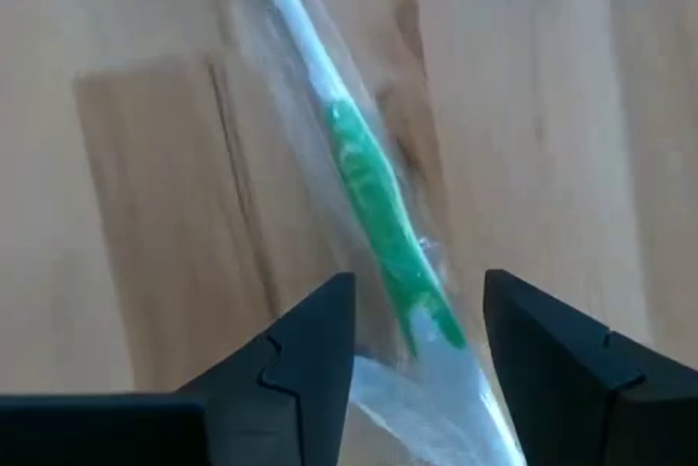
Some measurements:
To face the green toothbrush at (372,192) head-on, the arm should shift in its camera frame up.
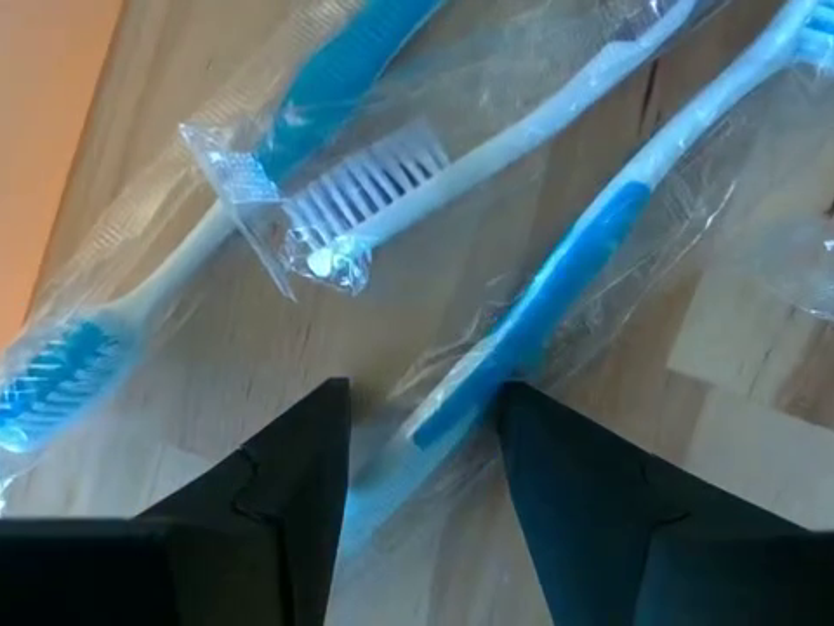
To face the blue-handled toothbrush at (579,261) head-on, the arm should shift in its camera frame up.
